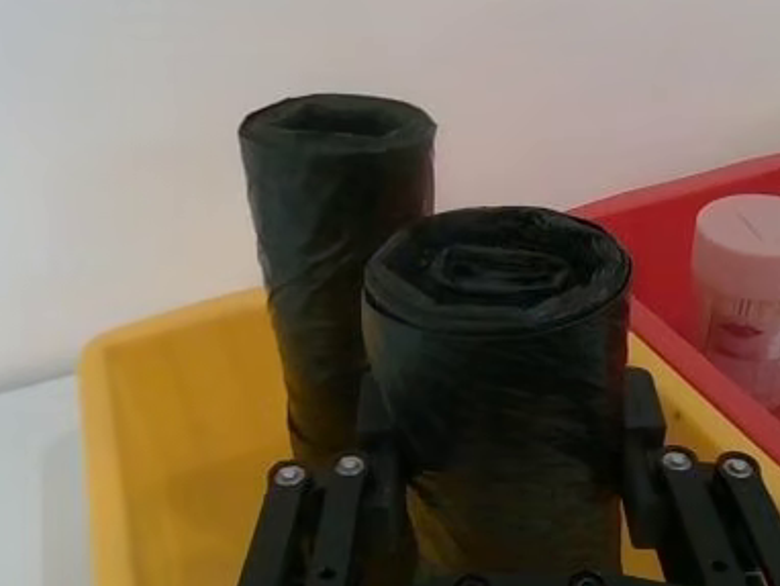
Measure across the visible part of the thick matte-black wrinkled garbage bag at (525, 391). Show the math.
Actual size ~ 4.8 cm
Endpoints: (380, 391), (623, 391)
Size in pixels = 623 - 380 = 243 px
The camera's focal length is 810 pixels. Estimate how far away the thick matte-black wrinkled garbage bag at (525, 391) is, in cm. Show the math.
Distance = focal length * actual size / size in pixels = 810 * 4.8 / 243 = 16.0 cm
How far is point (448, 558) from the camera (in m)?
0.167
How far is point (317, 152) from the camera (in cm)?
18.9
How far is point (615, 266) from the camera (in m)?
0.150
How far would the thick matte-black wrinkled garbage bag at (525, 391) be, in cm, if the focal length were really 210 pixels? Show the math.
Distance = focal length * actual size / size in pixels = 210 * 4.8 / 243 = 4.1 cm
